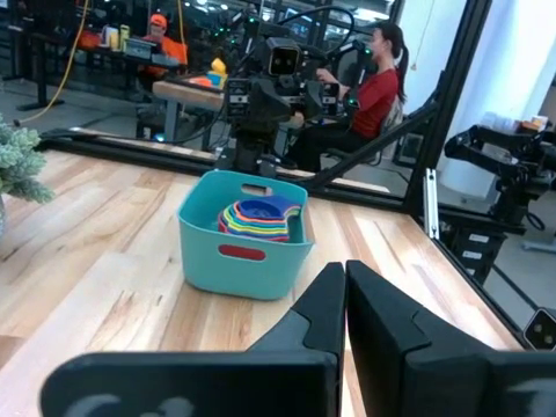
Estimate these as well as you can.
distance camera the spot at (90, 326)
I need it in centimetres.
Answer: 33.9 centimetres.
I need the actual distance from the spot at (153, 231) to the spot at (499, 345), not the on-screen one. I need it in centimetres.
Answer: 45.5 centimetres
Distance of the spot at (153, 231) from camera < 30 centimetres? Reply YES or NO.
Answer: NO
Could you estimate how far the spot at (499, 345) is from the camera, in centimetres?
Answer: It's about 41.0 centimetres away.
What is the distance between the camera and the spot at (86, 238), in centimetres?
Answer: 47.2 centimetres, roughly.
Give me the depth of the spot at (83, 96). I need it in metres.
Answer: It's roughly 4.173 metres from the lens.
